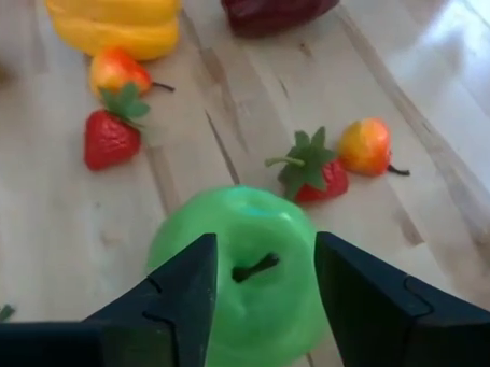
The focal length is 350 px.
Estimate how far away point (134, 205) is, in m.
0.199
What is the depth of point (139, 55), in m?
0.219
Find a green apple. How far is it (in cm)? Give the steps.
Location: (234, 282)
Opposite edges: (198, 193), (295, 360)
Size in pixels = √((295 − 198)² + (360 − 193)²) = 193 px
True size ≈ 6.9 cm
Depth = focal length × true size / size in pixels = 350 × 6.9 / 193 = 12.5 cm
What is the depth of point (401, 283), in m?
0.071
